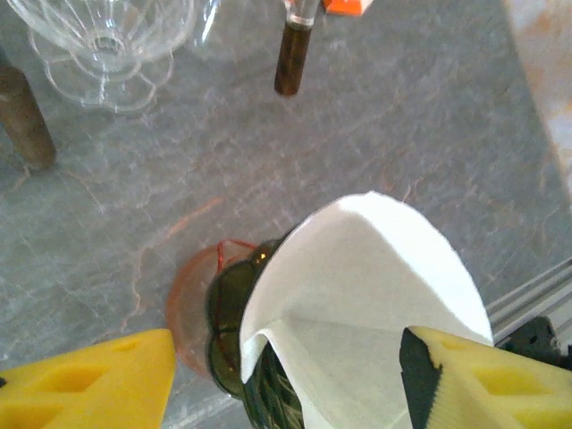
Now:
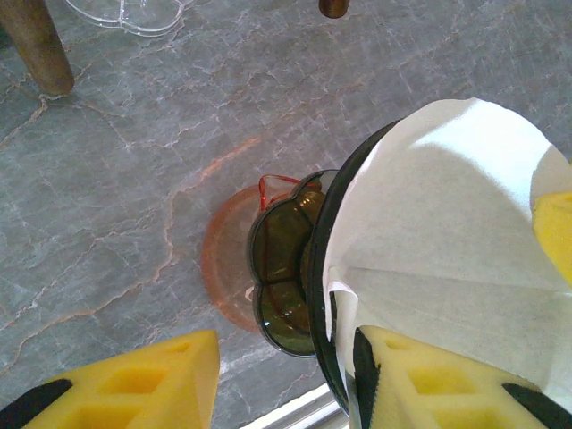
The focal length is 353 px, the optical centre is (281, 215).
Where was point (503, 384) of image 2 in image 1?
on the gripper
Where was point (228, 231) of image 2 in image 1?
[192, 282]
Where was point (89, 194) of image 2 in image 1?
[65, 252]
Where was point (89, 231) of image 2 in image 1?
[63, 286]
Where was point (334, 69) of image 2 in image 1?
[290, 136]
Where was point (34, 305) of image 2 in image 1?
[5, 357]
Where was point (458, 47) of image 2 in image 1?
[401, 115]
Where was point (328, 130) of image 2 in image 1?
[284, 190]
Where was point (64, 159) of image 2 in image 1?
[43, 221]
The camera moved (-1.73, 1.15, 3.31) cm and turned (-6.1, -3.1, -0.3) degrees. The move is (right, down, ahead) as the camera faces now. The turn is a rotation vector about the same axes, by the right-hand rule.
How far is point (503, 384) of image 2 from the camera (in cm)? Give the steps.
Match in image 1: it moves with the camera, so can't triangulate
Depth: about 6.2 cm
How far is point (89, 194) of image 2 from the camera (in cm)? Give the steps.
Match in image 1: (65, 252)
Lens distortion: small
Corrected for the turn = (65, 252) rotated by (6.1, 3.1, 0.3) degrees = (91, 213)
Parallax in y = 213 - 194 = 19 px
Pixels from centre = 213 - 215 = -2 px
Depth = (focal length * move down - pixels from centre * move ahead) / parallax = (353 * 1.15 - (-2) * 3.31) / 19 = (405.95 - (-6.62)) / 19 = 412.57 / 19 = 21.7 cm
